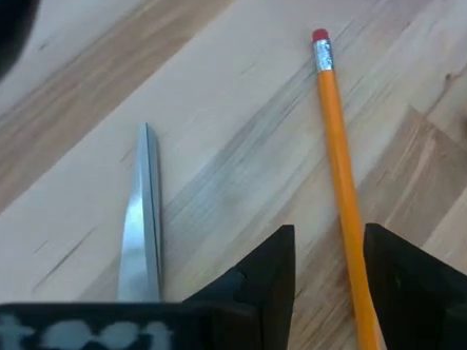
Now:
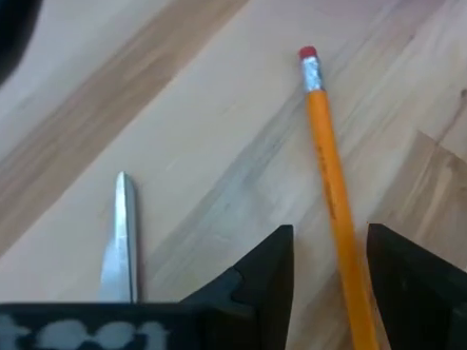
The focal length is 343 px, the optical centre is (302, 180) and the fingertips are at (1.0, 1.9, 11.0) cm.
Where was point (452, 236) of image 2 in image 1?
[432, 194]
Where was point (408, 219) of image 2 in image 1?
[399, 178]
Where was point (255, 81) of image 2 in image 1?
[270, 51]
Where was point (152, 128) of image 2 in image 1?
[172, 83]
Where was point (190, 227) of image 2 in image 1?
[208, 175]
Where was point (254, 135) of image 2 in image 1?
[269, 98]
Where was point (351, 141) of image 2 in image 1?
[354, 111]
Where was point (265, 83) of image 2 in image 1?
[279, 54]
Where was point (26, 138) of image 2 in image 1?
[46, 81]
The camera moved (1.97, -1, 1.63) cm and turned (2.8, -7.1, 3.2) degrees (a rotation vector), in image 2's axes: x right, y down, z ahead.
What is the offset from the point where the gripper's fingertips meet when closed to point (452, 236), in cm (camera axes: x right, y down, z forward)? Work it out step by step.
In image 1: (432, 194)
Lens distortion: small
Without the rotation = (432, 194) rotated by (-2.8, 7.1, -3.2) degrees = (485, 203)
Disparity in x = 485 - 452 = 33 px
Pixels from centre = 485 - 302 = 183 px
Depth = (focal length * move right - pixels from centre * move ahead) / disparity = (343 * 1.97 - 183 * 1.63) / 33 = (675.71 - 298.29) / 33 = 377.42 / 33 = 11.4 cm
Right of the camera = (x - centre x) * depth / focal length = (452 - 302) * 11.4 / 343 = 5.0 cm
Down from the camera = (y - centre y) * depth / focal length = (236 - 180) * 11.4 / 343 = 1.9 cm
From the fingertips = (right, down, depth) - fingertips = (5.0, 1.9, 11.4) - (1.0, 1.9, 11.0) = (4.0, 0.0, 0.4) cm
Between the fingers? maybe
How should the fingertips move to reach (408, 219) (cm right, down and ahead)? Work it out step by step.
In image 1: (399, 178)
Lens distortion: small
Without the rotation = (399, 178) rotated by (-2.8, 7.1, -3.2) degrees = (447, 188)
Disparity in x = 447 - 408 = 39 px
Pixels from centre = 447 - 302 = 145 px
Depth = (focal length * move right - pixels from centre * move ahead) / disparity = (343 * 1.97 - 145 * 1.63) / 39 = (675.71 - 236.35) / 39 = 439.36 / 39 = 11.3 cm
Right of the camera = (x - centre x) * depth / focal length = (408 - 302) * 11.3 / 343 = 3.5 cm
Down from the camera = (y - centre y) * depth / focal length = (219 - 180) * 11.3 / 343 = 1.3 cm
From the fingertips = (right, down, depth) - fingertips = (3.5, 1.3, 11.3) - (1.0, 1.9, 11.0) = (2.5, -0.6, 0.3) cm
Between the fingers? maybe
